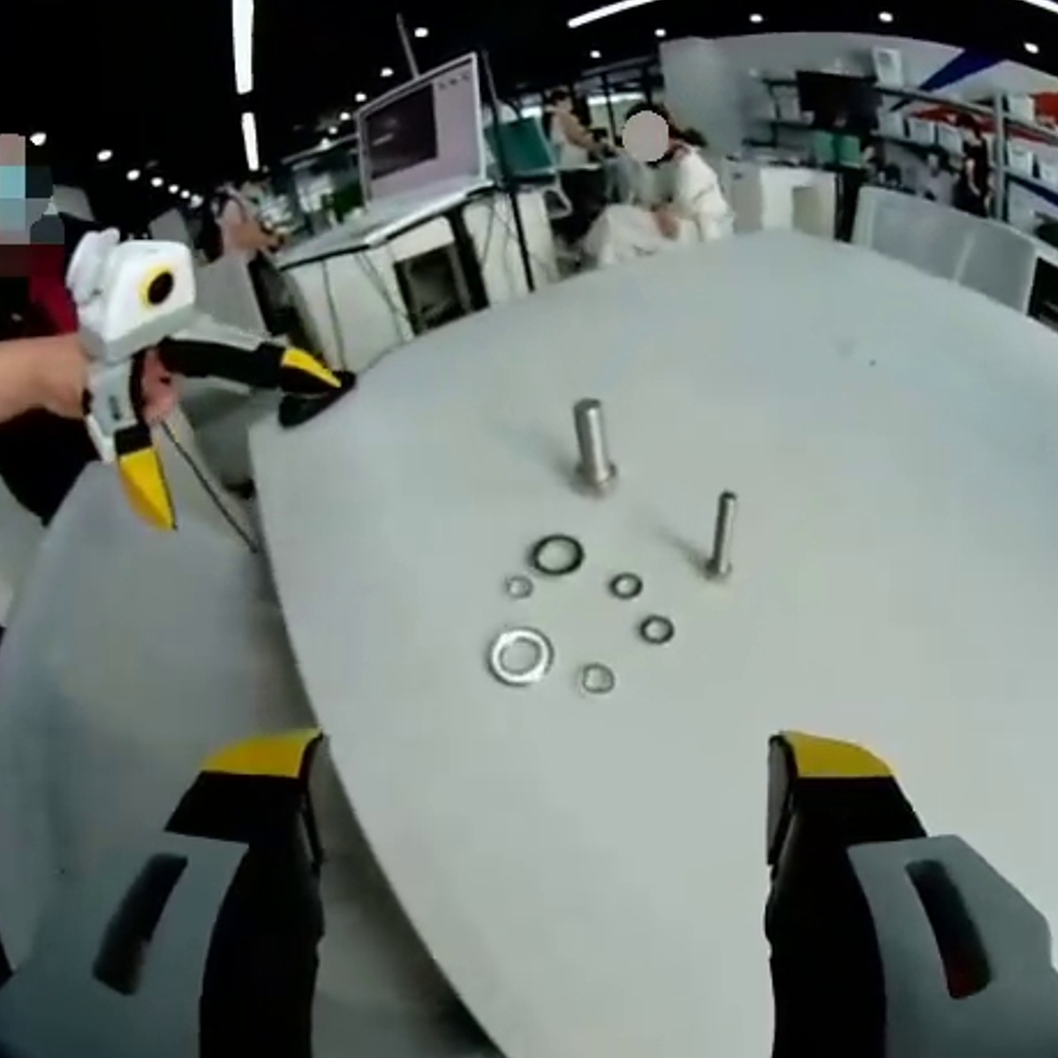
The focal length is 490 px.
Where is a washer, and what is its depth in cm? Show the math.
Pixel: (515, 676)
Edges: (489, 656), (552, 656)
Apparent span = 552 - 489 = 63 px
True span ≈ 3.4 cm
Distance = focal length · true span / apparent span = 490 · 3.4 / 63 = 26.4 cm
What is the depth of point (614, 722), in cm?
21.9
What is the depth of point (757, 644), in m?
0.230
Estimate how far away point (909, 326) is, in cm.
45.2
